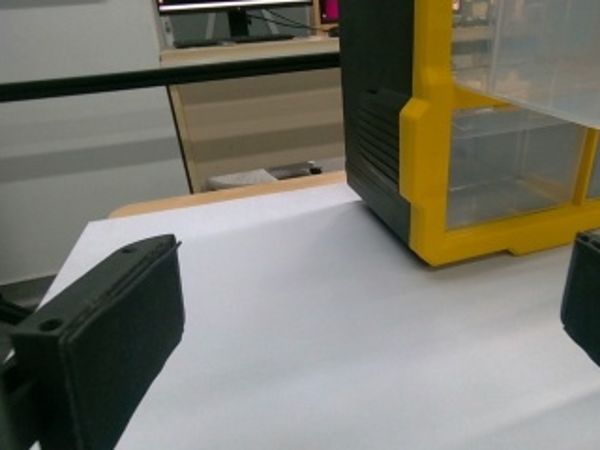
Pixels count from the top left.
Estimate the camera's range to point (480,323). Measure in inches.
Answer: 8.8 in.
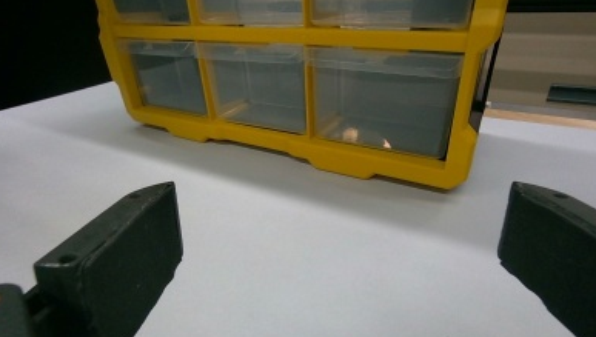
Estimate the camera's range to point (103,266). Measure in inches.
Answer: 2.5 in.
